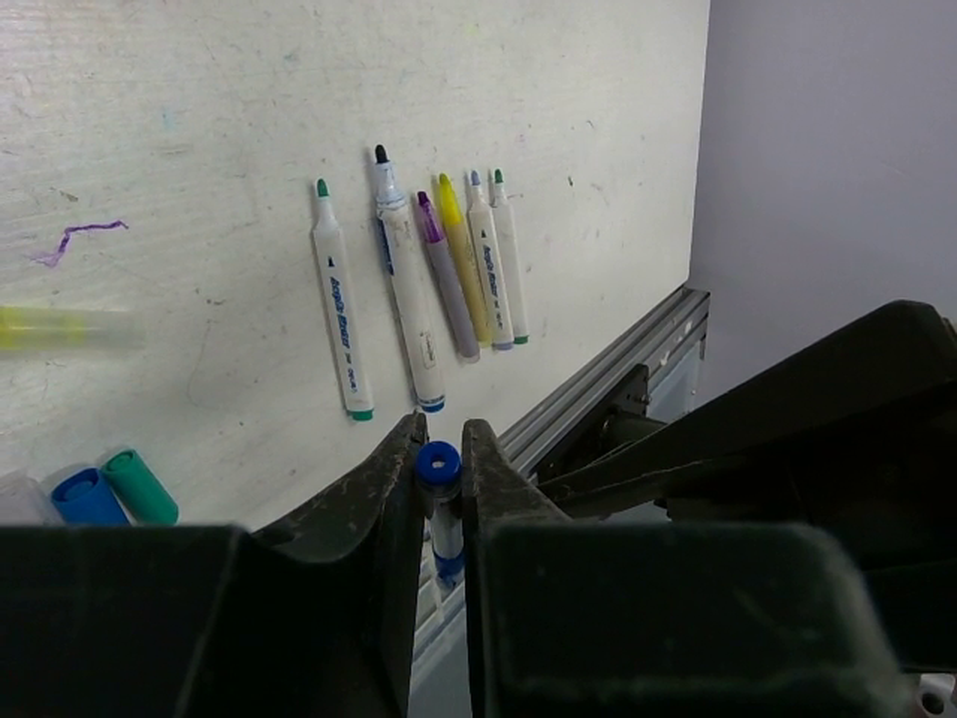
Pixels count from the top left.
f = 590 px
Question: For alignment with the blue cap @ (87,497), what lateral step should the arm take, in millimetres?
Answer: 114 mm left.

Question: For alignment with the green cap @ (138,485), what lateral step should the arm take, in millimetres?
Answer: 107 mm left.

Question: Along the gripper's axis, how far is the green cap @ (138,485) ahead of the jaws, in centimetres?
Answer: 1.1 cm.

